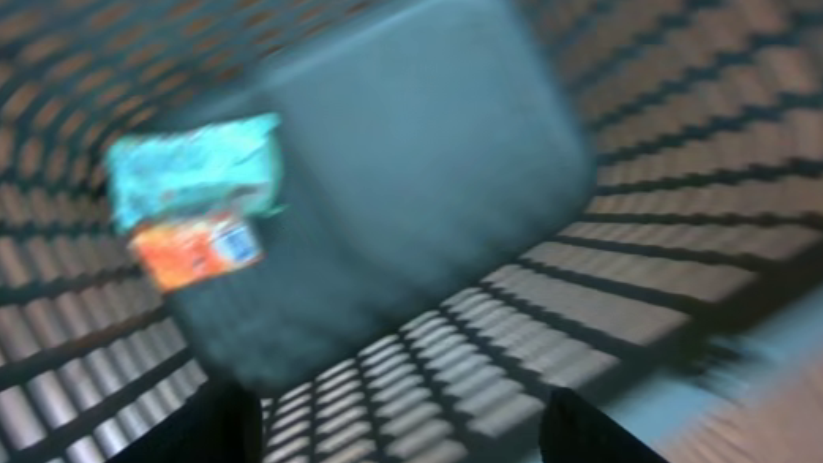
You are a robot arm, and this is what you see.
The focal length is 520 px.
If you guide a person sharing the camera's view toward the pale green packet seen at (202,171) by clock directions, with 12 straight ahead, is it closer to 3 o'clock or 9 o'clock? -> 9 o'clock
If you slide a sheet of paper up over the printed photo from its bottom edge, which of the pale green packet seen at (202,171) or the orange plastic snack packet seen at (190,250) gets hidden first? -> the orange plastic snack packet
Would cropping away the right half of this picture keep the pale green packet seen at (202,171) in view? -> yes
